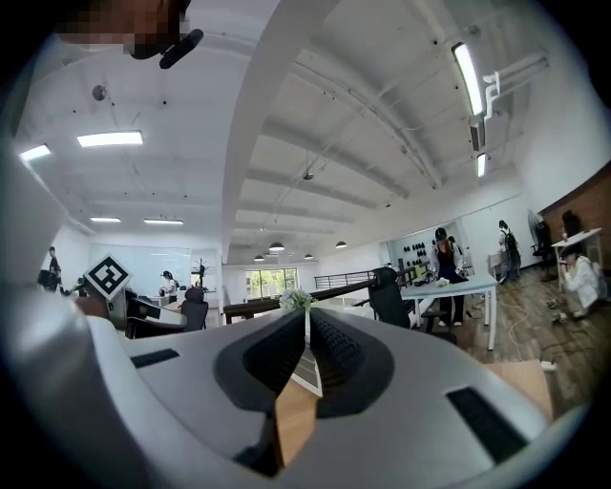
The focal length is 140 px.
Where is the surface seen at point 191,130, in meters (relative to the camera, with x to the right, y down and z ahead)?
(-2.191, -2.080, 1.880)

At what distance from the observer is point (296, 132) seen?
7.965 feet

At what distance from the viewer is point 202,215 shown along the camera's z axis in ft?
16.107

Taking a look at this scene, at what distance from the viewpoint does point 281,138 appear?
234.9cm

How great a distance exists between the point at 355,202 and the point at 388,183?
1.514m

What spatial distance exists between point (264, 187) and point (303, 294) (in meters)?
4.223

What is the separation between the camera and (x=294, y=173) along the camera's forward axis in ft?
12.332

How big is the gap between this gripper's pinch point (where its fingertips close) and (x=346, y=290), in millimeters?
1529

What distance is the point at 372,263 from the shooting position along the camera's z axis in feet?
20.151

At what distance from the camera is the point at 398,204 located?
552.8 centimetres

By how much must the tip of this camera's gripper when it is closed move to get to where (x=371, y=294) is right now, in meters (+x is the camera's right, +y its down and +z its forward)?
(0.544, 0.401, 0.999)

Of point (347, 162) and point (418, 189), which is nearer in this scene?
point (347, 162)

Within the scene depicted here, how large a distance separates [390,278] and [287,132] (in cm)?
293.5

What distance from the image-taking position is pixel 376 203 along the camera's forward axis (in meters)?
6.113

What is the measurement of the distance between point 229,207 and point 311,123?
2111mm

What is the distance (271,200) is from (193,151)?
9.706 ft

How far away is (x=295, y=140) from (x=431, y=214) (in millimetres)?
5486

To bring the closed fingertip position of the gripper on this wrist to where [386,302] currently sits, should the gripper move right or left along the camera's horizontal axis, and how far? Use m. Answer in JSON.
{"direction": "right", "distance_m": 0.709}

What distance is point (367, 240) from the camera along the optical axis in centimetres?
638.1

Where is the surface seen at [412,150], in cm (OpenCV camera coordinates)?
(238.5, -203.6, 252.2)

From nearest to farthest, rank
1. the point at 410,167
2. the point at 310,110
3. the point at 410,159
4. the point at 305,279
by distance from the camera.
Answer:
the point at 310,110 < the point at 410,159 < the point at 410,167 < the point at 305,279

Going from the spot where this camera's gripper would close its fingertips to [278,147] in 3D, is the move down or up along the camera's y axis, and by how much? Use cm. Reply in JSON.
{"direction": "up", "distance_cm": 208.4}

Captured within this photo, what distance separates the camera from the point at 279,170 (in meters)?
3.580

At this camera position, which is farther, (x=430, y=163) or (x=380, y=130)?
(x=430, y=163)

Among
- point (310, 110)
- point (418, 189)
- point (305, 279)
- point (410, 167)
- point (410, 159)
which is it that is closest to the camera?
point (310, 110)

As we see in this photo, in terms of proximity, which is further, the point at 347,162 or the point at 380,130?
the point at 347,162

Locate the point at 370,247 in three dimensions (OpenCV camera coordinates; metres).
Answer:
(2.904, 0.344, 6.292)
